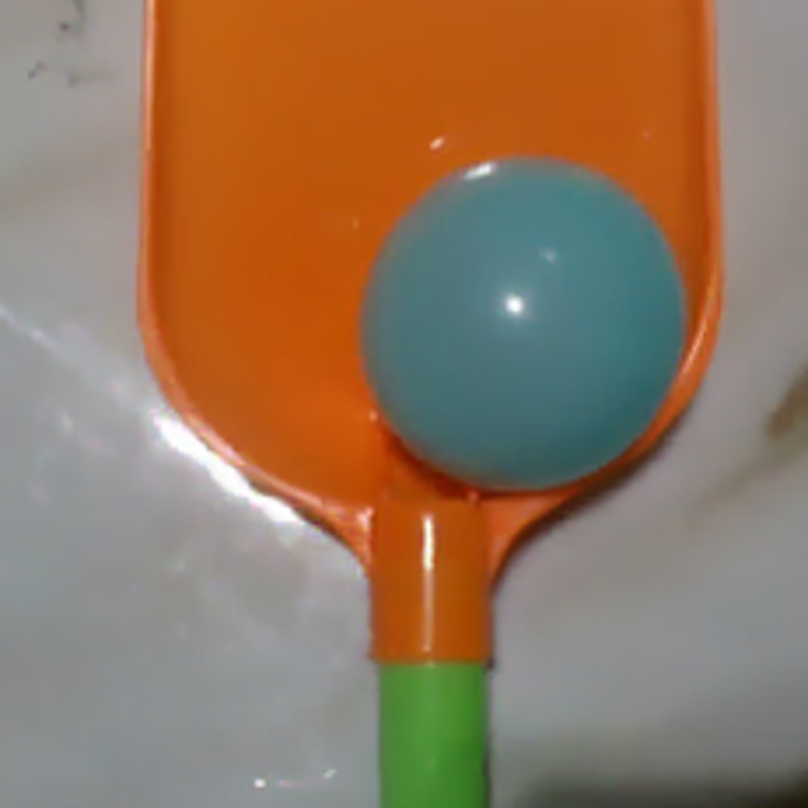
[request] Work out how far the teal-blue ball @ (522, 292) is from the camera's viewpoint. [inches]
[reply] It's about 9.7 inches away.
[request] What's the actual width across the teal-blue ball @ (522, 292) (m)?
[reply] 0.053 metres or so.
